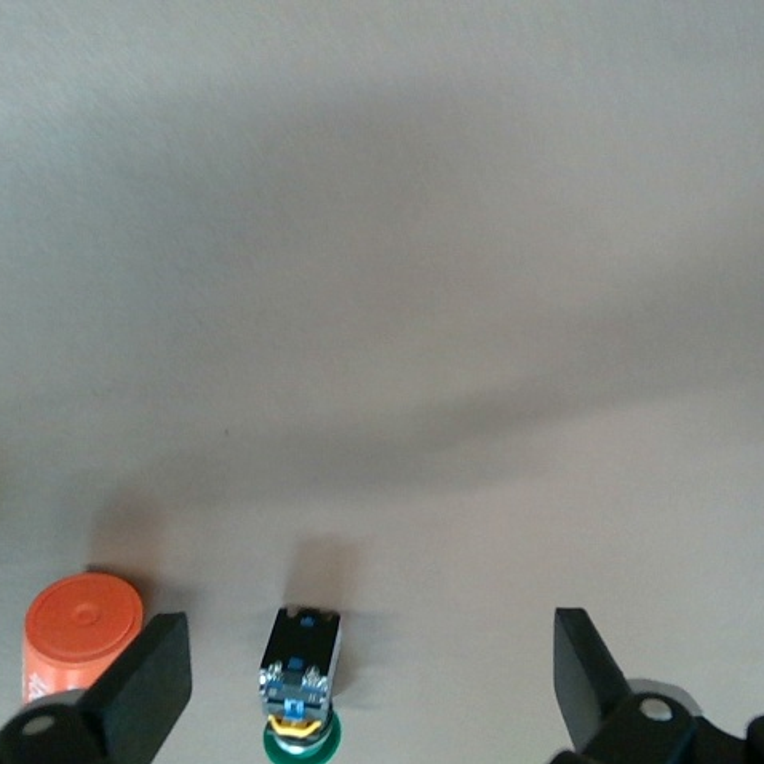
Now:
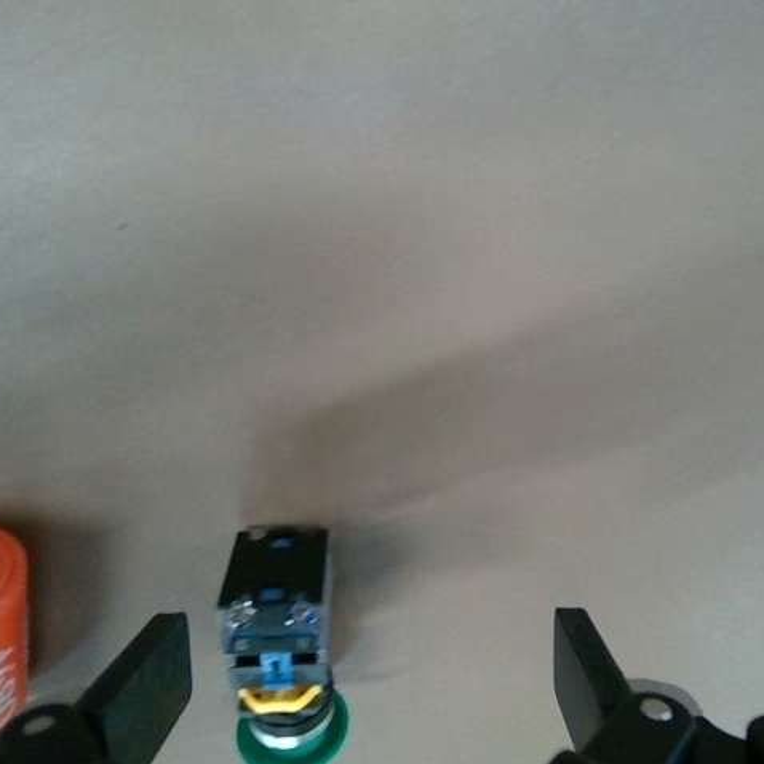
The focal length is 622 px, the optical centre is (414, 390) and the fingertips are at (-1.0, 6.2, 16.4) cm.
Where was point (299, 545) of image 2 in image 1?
[319, 626]
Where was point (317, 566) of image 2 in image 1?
[329, 644]
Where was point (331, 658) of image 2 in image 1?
[333, 693]
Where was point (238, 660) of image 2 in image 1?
[269, 699]
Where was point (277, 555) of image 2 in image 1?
[303, 632]
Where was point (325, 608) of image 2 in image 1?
[331, 670]
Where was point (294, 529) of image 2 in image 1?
[318, 612]
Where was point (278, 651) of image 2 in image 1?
[296, 699]
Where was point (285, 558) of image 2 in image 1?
[308, 635]
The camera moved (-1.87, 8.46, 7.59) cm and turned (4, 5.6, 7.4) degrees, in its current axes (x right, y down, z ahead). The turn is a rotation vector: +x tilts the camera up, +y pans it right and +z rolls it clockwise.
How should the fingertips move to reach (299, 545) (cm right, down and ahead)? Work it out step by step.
Match in image 1: (319, 626)
Lens distortion: small
With the camera's turn undone = (319, 626) rotated by (-4, -5.6, -7.4) degrees = (288, 697)
Disparity in y = 697 - 545 = 152 px
Pixels from centre = 697 - 390 = 307 px
Depth = (focal length * move down - pixels from centre * move ahead) / disparity = (622 * 8.46 - 307 * 7.59) / 152 = (5262.12 - 2330.13) / 152 = 2931.99 / 152 = 19.3 cm
Right of the camera = (x - centre x) * depth / focal length = (299 - 414) * 19.3 / 622 = -3.6 cm
Down from the camera = (y - centre y) * depth / focal length = (545 - 390) * 19.3 / 622 = 4.8 cm
Offset = (right, down, depth) - fingertips = (-3.6, 4.8, 19.3) - (-1.0, 6.2, 16.4) = (-2.6, -1.4, 2.9) cm
Between the fingers? no
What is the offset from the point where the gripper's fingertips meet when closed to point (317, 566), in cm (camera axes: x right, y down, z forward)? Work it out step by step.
Match in image 1: (329, 644)
Lens distortion: small
With the camera's turn undone = (329, 644) rotated by (-4, -5.6, -7.4) degrees = (301, 714)
Disparity in y = 714 - 566 = 148 px
Pixels from centre = 714 - 390 = 324 px
Depth = (focal length * move down - pixels from centre * move ahead) / disparity = (622 * 8.46 - 324 * 7.59) / 148 = (5262.12 - 2459.16) / 148 = 2802.96 / 148 = 18.9 cm
Right of the camera = (x - centre x) * depth / focal length = (317 - 414) * 18.9 / 622 = -2.9 cm
Down from the camera = (y - centre y) * depth / focal length = (566 - 390) * 18.9 / 622 = 5.3 cm
Offset = (right, down, depth) - fingertips = (-2.9, 5.3, 18.9) - (-1.0, 6.2, 16.4) = (-1.9, -0.9, 2.5) cm
Between the fingers? no
